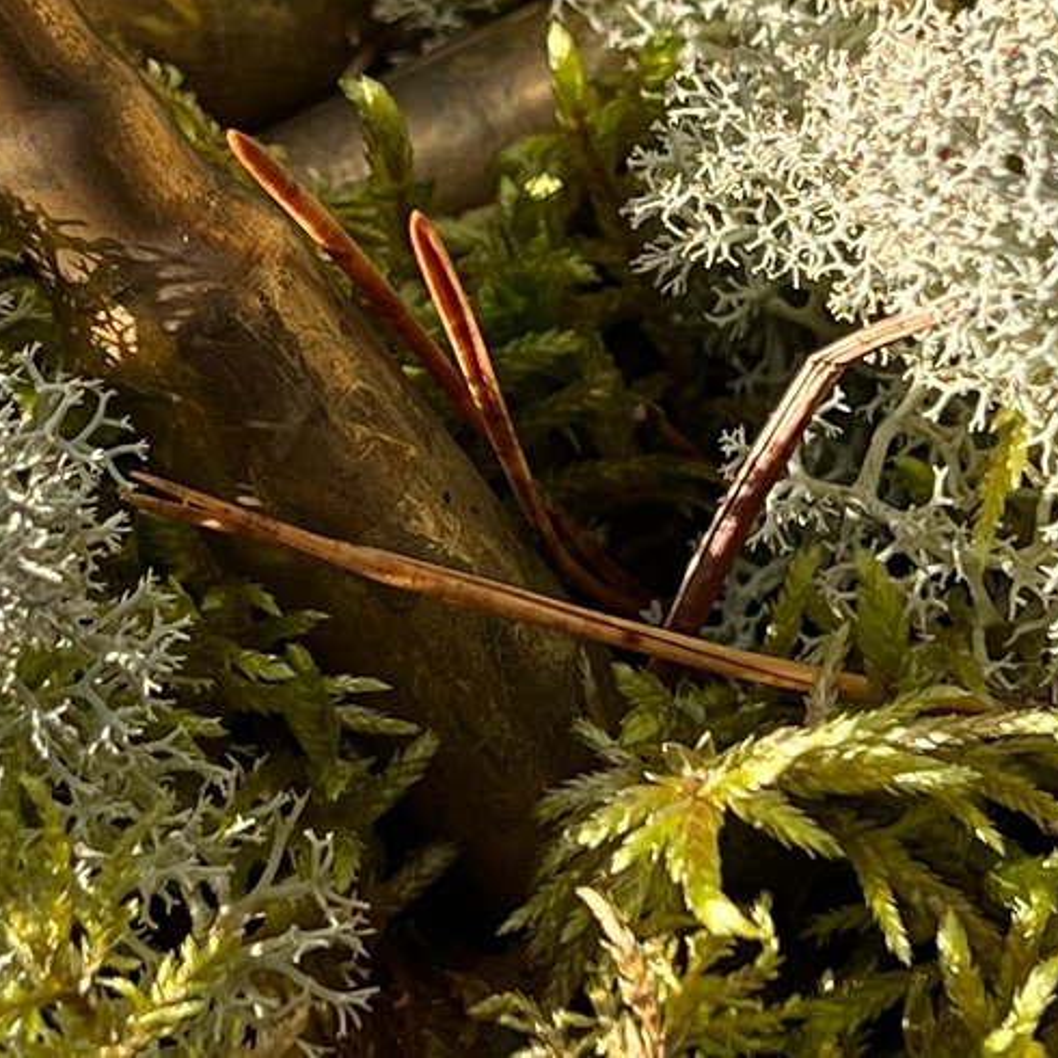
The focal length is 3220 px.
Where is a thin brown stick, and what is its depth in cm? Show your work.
Position in the image: (482, 592)
Edge pixels: (124, 495), (866, 694)
Span in the image = √((866 − 124)² + (694 − 495)²) = 768 px
Real span ≈ 2.6 cm
Depth = focal length × real span ÷ span in the image = 3220 × 2.6 ÷ 768 = 10.9 cm
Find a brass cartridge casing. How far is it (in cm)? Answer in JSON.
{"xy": [214, 324], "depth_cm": 10.8}
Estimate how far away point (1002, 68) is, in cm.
10.3
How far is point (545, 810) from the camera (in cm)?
10.9
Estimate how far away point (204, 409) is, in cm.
10.8
